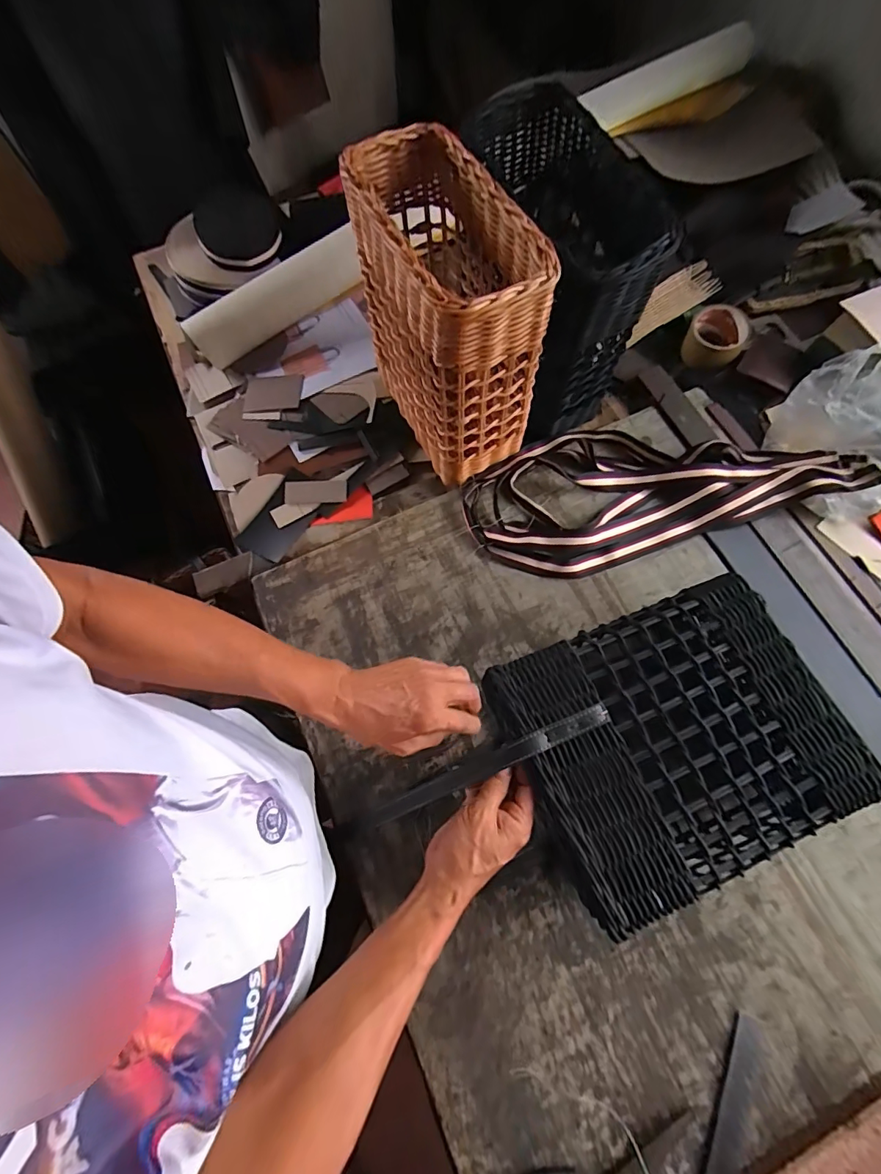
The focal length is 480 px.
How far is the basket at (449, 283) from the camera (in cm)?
57.9
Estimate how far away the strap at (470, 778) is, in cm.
47.7
